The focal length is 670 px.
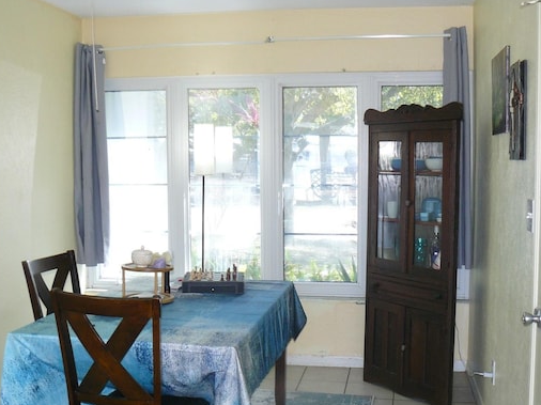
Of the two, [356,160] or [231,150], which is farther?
[356,160]

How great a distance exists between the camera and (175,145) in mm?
4924

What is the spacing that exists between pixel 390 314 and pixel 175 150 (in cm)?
195

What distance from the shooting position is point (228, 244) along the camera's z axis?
4.91 m

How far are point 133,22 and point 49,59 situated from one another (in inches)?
28.1

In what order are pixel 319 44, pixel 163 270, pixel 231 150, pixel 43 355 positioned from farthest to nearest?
1. pixel 319 44
2. pixel 231 150
3. pixel 163 270
4. pixel 43 355

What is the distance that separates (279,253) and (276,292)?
127 centimetres

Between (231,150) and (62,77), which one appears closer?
(231,150)

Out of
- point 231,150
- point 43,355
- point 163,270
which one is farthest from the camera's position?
point 231,150

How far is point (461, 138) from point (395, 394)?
1.67 m

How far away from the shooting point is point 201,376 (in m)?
2.56

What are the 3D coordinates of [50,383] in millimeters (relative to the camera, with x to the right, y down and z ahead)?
(-970, 798, 2951)

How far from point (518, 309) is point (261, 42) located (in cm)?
272

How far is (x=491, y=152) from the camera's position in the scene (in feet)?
12.1

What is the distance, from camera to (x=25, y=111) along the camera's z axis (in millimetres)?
4294

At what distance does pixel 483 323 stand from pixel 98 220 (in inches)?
108

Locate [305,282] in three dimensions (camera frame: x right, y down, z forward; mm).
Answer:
(254, 585, 4864)

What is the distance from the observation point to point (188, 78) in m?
4.88

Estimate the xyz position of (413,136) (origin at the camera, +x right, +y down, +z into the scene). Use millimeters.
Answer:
(872, -405, 4084)

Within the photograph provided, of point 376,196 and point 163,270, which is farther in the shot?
point 376,196

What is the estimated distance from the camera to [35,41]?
439 cm

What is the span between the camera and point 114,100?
5016mm

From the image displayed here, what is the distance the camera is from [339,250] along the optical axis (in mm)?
4815
